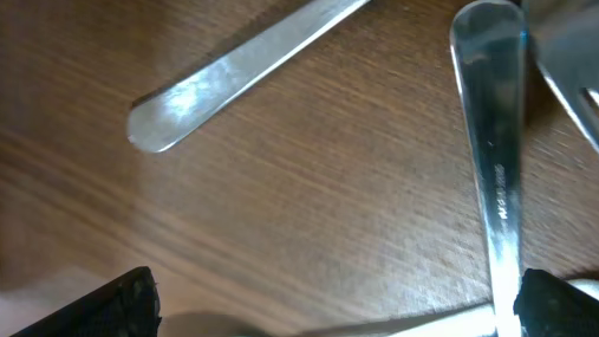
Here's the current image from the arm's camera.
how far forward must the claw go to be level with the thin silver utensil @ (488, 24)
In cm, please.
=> Looks like 3.9 cm.
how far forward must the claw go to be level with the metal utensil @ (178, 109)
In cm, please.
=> Looks like 5.8 cm.
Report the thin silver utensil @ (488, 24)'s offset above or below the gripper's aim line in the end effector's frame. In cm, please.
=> Move 5.8 cm up.
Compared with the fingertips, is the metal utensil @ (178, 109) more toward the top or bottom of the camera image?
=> The metal utensil @ (178, 109) is nearer the top of the camera image than the fingertips.
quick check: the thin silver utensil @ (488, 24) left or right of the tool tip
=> Should be right.
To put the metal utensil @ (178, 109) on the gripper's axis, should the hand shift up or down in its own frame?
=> It's up.
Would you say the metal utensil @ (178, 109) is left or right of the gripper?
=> Going by the photo, left.
